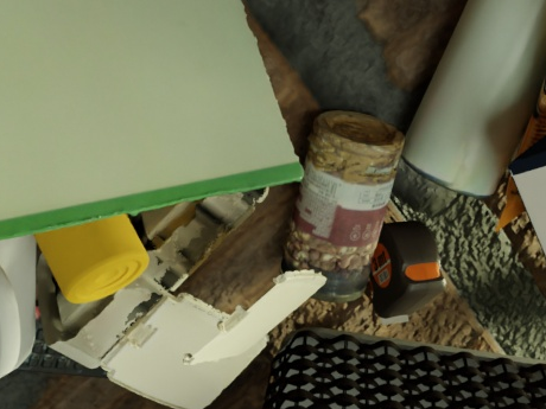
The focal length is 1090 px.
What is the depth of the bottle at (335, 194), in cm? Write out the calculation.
Edges: (363, 113), (320, 299)
Real size ≈ 11.7 cm
Size in the image = √((363 - 320)² + (299 - 113)²) = 191 px
Depth = focal length · real size / size in the image = 1090 · 11.7 / 191 = 66.8 cm
